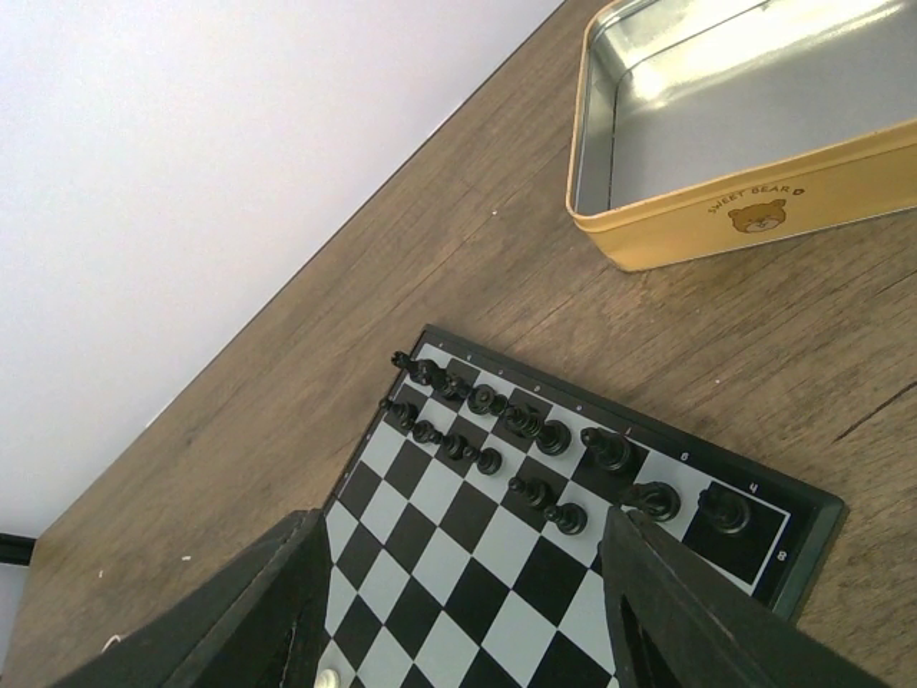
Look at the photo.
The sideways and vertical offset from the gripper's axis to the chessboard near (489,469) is 1.5 cm to the right and 12.9 cm down.
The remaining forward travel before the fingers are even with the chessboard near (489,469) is 18.8 cm.
